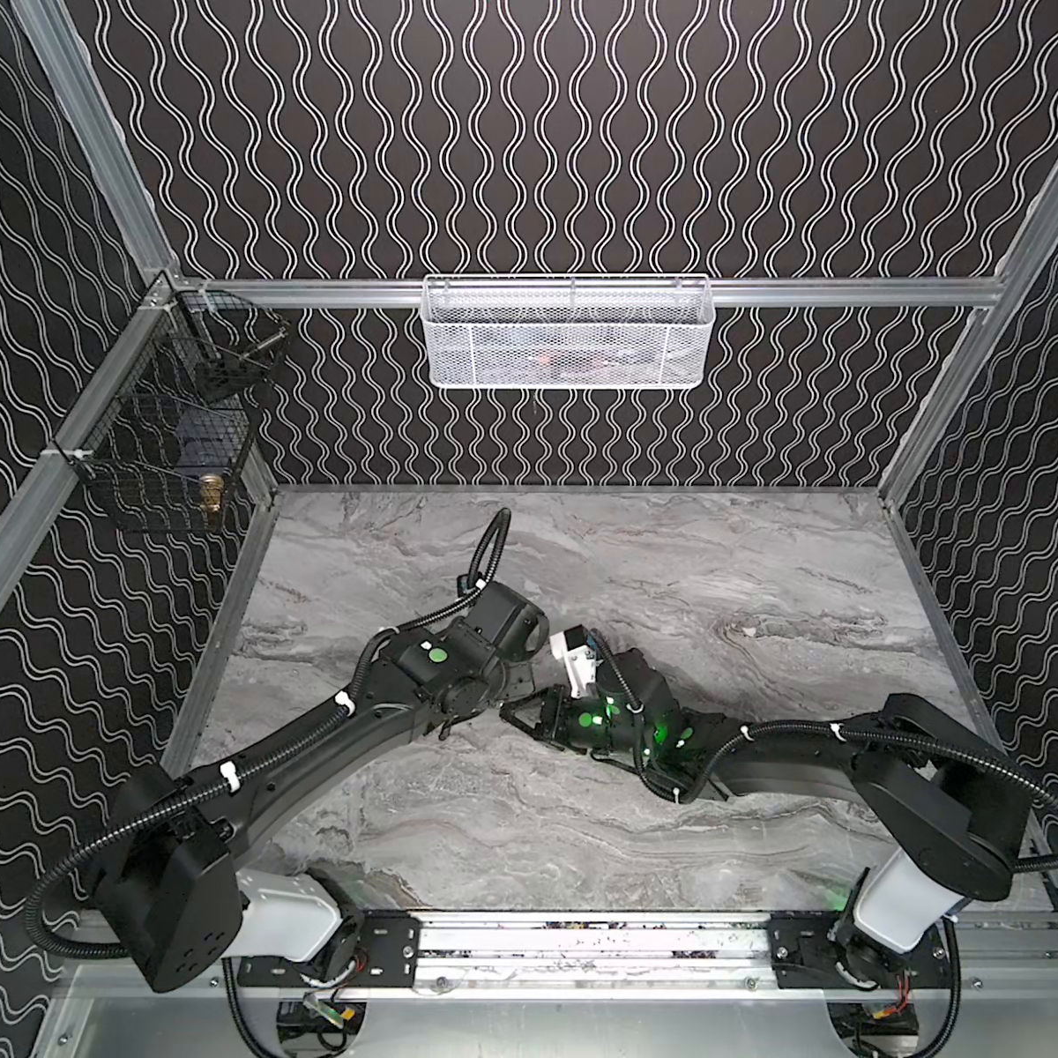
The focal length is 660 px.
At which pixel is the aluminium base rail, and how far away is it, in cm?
(599, 949), 76.9 cm
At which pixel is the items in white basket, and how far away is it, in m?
(562, 366), 0.908 m
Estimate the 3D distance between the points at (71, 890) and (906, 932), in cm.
90.4
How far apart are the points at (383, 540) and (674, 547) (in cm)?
50.7
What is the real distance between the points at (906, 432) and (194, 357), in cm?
117.0
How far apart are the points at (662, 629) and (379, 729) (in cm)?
61.2
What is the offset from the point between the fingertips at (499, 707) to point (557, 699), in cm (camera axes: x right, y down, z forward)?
7.0, -2.7, -8.3
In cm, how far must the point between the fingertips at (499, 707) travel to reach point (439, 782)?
16.0
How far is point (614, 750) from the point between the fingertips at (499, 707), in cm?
16.4
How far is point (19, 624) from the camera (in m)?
0.68
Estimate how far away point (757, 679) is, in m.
0.98
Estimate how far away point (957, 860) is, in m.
0.46
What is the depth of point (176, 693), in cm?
98.5
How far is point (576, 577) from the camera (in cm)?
109.9
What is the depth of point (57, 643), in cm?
74.0
